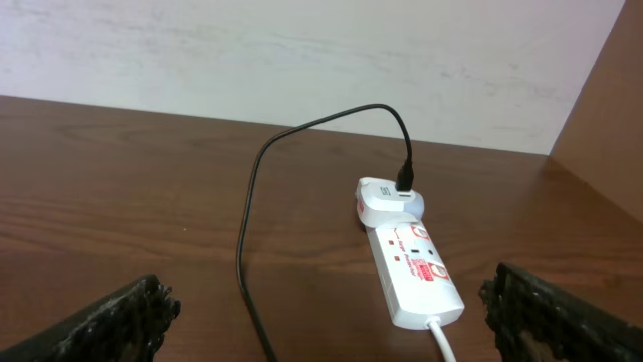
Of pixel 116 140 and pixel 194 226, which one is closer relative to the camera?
pixel 194 226

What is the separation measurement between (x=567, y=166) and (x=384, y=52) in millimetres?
424

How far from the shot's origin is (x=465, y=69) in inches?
22.73

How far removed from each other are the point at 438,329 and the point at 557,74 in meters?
0.560

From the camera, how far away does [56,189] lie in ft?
1.210

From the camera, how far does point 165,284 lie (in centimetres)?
28.1

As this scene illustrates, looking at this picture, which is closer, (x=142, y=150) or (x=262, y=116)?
(x=142, y=150)

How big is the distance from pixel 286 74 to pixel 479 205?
1.234ft

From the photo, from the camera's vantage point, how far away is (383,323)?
278 millimetres

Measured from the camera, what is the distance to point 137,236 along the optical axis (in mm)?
323

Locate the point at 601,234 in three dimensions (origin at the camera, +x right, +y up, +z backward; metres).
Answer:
(0.391, -0.077, -0.446)

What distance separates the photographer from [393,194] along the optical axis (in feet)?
1.168

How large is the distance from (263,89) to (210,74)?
9.4 centimetres

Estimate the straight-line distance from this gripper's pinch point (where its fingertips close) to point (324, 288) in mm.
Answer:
217

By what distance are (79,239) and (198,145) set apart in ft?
0.744

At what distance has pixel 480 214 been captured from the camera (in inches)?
17.68

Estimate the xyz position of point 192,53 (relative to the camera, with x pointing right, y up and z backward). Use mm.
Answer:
(-211, 210, -543)

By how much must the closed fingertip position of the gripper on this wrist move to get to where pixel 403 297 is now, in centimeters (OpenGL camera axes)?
(7.3, -6.6, -18.4)

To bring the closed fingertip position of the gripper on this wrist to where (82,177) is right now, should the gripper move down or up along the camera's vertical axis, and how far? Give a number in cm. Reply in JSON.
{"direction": "up", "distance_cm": 3.7}

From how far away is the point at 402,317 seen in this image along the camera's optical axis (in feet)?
0.892

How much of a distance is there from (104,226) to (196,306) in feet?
0.472

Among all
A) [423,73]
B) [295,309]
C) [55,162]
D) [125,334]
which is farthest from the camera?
[423,73]

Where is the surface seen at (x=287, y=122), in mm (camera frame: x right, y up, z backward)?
(-58, 107, -613)

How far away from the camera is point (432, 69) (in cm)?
57.5

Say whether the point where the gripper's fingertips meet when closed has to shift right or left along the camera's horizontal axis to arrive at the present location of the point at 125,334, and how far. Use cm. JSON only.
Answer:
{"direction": "left", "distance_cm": 4.4}

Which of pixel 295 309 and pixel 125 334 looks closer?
pixel 125 334

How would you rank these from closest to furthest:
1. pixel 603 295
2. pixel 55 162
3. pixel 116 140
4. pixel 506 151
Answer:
pixel 603 295 → pixel 55 162 → pixel 116 140 → pixel 506 151
